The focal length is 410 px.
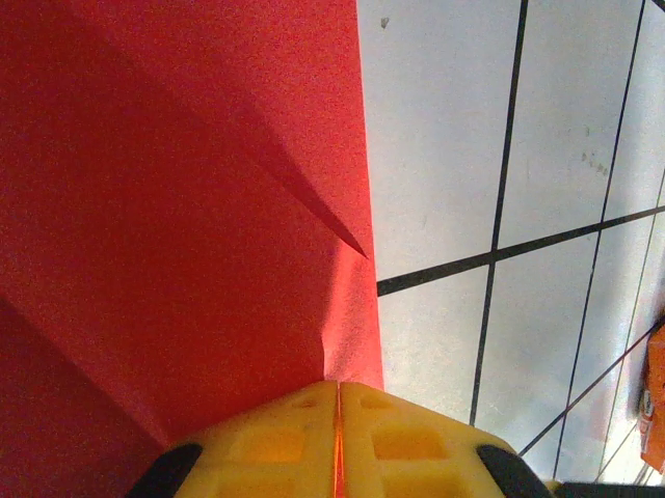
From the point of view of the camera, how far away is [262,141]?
0.222ft

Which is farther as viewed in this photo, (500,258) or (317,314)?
(500,258)

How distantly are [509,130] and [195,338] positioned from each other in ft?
0.347

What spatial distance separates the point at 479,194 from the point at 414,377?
5.5 cm

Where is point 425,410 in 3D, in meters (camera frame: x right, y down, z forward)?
(0.018, 0.029, 0.076)

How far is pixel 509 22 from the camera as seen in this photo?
110 millimetres

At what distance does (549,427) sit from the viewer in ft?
0.675

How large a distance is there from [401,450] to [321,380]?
0.022 meters

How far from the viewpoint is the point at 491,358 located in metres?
0.146

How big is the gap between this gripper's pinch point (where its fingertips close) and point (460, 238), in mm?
57

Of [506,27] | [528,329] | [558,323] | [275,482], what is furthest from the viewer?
[558,323]

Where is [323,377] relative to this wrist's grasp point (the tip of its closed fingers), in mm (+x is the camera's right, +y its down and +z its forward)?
(-3, -7, -6)

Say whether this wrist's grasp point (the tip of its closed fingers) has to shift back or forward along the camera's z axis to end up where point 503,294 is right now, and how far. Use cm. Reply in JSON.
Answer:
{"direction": "forward", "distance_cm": 4.7}

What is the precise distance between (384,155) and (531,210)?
0.255 feet

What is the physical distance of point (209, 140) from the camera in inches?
2.45

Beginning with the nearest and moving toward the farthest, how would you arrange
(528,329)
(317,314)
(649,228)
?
1. (317,314)
2. (528,329)
3. (649,228)

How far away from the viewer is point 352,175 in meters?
0.082

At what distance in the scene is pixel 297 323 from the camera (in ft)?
0.262

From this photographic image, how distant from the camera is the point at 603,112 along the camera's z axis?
166mm

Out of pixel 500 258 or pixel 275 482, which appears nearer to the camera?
pixel 275 482

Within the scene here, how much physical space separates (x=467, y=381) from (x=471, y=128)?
0.082 m

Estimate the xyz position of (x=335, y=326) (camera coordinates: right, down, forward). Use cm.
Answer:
(0.1, 1.6, 8.7)

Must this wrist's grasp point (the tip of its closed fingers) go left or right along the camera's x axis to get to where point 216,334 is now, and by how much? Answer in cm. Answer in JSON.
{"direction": "left", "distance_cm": 2.1}

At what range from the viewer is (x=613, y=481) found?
0.349 meters

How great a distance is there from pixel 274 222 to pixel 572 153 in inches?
5.26

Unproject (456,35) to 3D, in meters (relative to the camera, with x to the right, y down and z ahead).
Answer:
(0.030, -0.051, 0.097)

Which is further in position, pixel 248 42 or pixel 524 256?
pixel 524 256
